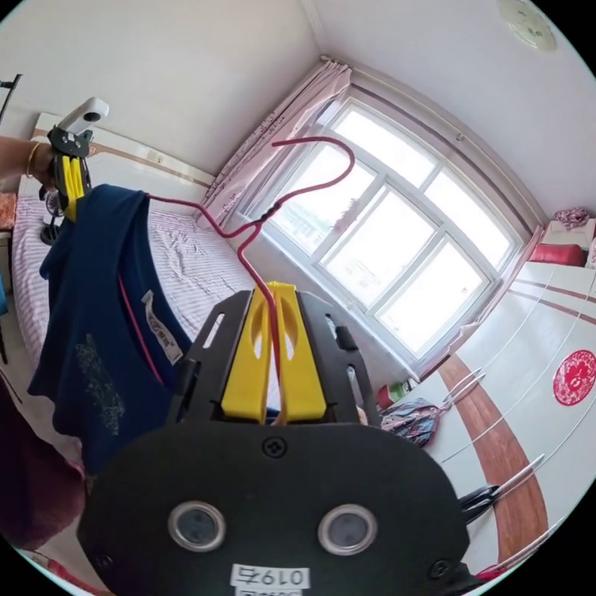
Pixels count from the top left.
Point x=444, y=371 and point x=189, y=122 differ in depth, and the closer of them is point x=189, y=122.
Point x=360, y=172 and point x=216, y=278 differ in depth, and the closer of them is point x=216, y=278.
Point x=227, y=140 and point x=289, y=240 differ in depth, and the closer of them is point x=227, y=140.
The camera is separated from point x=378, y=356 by 2.49 metres.
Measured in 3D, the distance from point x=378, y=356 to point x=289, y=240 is 1.89 metres.
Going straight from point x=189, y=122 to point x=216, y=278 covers 1.58 metres.
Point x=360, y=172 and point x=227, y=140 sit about 1.73 metres from each other.
